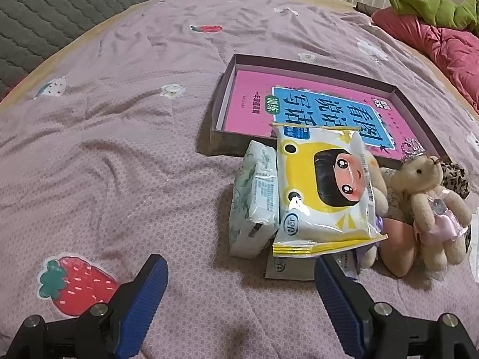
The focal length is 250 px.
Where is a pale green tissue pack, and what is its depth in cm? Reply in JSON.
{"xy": [254, 199], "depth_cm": 16.1}
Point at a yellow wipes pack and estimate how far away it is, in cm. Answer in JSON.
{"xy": [323, 192], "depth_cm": 17.1}
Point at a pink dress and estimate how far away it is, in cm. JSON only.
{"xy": [437, 205], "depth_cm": 17.3}
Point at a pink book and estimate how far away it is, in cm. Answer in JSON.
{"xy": [246, 97], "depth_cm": 33.2}
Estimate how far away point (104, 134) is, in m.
0.26
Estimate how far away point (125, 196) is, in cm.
20.8
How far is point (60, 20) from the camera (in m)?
0.40
